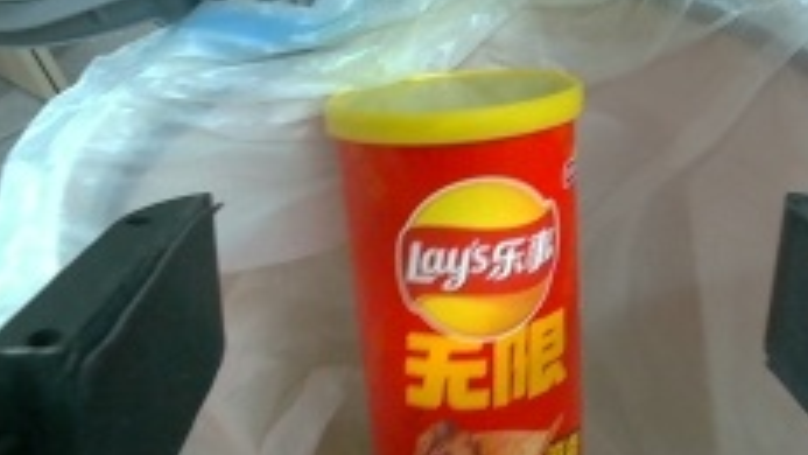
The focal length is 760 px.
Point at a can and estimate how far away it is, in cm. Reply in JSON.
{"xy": [456, 138], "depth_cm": 18.1}
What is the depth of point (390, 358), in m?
0.195
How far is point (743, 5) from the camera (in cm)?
20.3
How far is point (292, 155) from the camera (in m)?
0.219
